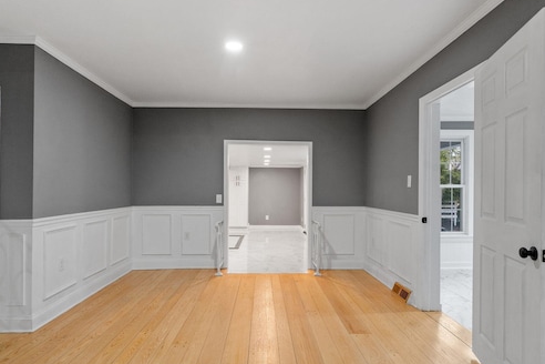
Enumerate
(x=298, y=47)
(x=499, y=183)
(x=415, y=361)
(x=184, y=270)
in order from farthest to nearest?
(x=184, y=270) → (x=298, y=47) → (x=415, y=361) → (x=499, y=183)

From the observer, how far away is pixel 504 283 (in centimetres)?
202

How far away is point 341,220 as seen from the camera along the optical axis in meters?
5.39

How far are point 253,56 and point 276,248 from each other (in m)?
5.05

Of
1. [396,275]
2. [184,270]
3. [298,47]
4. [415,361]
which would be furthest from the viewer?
[184,270]

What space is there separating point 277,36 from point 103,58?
6.09ft

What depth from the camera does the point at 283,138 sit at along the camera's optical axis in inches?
213

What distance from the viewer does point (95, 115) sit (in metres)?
4.19

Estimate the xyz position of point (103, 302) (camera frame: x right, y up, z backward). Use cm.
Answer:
(-185, -132, -378)

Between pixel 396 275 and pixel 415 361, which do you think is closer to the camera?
pixel 415 361

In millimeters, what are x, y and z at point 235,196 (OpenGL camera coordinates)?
(-1288, -522, -11990)

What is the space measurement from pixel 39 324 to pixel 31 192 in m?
1.18

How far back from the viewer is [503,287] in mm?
2032

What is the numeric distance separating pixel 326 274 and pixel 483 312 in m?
2.80

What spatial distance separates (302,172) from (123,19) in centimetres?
1046

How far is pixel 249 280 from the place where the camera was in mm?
4698

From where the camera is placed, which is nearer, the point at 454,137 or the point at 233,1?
the point at 233,1

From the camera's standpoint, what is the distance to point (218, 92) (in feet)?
15.5

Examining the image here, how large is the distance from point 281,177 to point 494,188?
1091 cm

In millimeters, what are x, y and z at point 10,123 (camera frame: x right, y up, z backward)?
(-2308, 512, -3051)

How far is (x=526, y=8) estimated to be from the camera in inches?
84.4

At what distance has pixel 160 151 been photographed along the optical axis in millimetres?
5395

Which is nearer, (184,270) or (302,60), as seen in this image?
(302,60)
